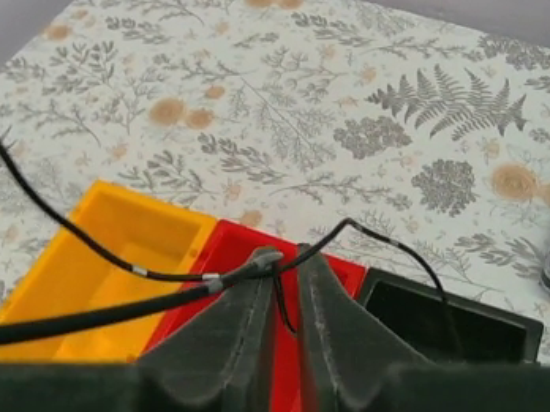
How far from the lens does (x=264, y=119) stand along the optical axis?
637 millimetres

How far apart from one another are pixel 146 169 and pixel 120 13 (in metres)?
0.27

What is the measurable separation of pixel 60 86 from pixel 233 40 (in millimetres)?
206

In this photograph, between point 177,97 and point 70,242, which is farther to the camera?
point 177,97

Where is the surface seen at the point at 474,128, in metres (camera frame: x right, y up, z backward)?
(0.192, 0.074, -0.588)

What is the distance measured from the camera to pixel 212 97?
66.7 cm

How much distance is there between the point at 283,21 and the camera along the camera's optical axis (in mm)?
721

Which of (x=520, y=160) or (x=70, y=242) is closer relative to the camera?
(x=70, y=242)

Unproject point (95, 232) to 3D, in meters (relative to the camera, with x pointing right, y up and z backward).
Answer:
(-0.150, -0.022, -0.526)

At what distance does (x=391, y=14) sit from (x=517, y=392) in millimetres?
712

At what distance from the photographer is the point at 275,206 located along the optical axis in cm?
57.5

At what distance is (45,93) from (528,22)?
1.774 ft

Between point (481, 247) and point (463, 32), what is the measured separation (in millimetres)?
269

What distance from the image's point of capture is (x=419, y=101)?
24.33 inches

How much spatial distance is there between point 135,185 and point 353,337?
548 mm

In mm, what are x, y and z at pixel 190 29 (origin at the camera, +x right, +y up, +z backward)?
(-101, 212, -737)

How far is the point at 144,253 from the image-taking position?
1.848 ft

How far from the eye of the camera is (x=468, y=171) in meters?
0.56

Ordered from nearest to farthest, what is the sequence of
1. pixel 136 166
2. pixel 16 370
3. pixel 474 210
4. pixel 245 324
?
pixel 16 370 → pixel 245 324 → pixel 474 210 → pixel 136 166

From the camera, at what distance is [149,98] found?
0.68 metres

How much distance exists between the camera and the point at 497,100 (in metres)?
0.60

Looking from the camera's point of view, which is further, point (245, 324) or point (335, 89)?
point (335, 89)

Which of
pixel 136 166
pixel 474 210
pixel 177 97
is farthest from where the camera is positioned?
pixel 177 97
